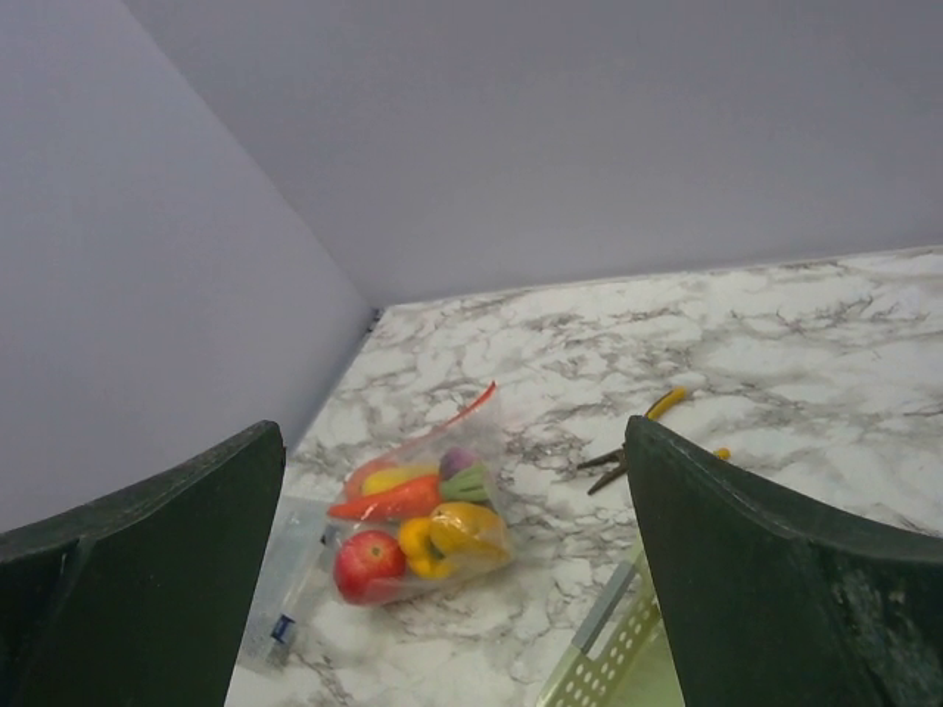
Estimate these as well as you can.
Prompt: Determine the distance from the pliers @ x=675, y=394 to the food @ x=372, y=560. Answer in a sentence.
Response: I'd say 383 millimeters.

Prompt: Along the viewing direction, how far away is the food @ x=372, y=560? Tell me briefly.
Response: About 605 millimeters.

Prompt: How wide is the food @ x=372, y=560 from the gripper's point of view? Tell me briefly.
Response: Somewhere near 76 millimeters.

